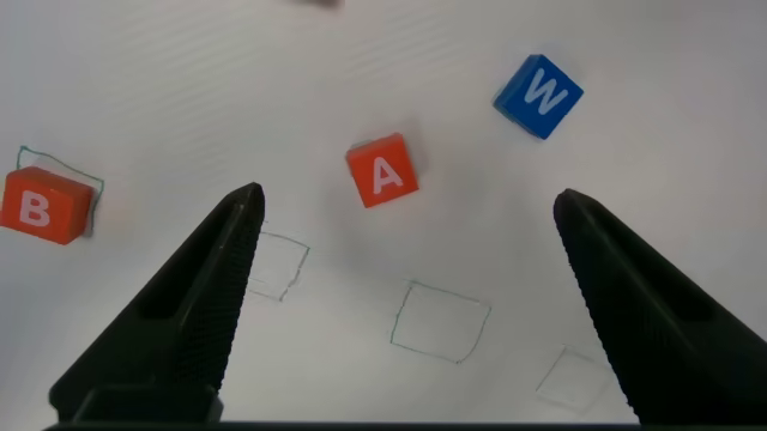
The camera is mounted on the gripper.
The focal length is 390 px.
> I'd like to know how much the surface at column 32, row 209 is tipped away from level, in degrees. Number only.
1
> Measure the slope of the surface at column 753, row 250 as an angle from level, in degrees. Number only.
0
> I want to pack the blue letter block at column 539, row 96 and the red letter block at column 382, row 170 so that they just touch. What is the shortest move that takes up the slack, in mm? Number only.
48
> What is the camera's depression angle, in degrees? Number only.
68
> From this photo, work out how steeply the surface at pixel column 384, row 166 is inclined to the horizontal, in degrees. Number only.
1
